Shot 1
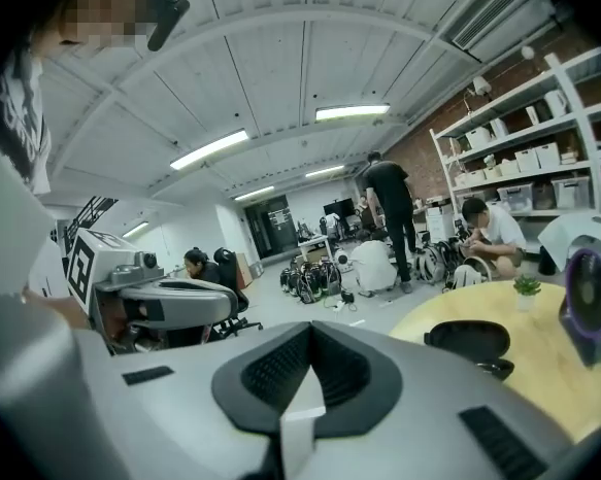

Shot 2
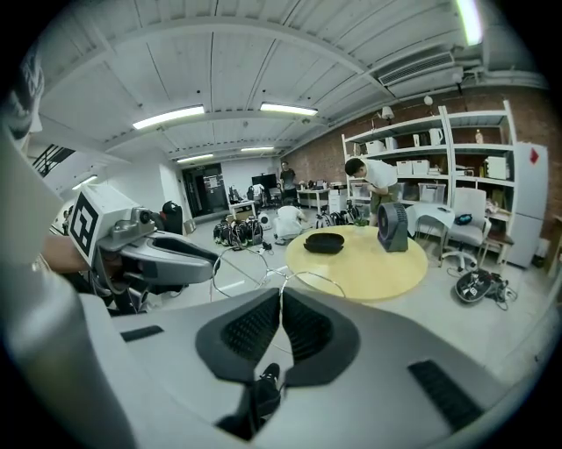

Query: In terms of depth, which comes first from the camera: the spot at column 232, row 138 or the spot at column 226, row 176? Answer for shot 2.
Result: The spot at column 232, row 138.
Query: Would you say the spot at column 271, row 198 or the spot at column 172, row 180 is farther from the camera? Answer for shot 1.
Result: The spot at column 271, row 198.
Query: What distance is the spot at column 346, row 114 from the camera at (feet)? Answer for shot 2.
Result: 8.7 feet.
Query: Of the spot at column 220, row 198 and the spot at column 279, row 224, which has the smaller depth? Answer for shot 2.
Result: The spot at column 279, row 224.
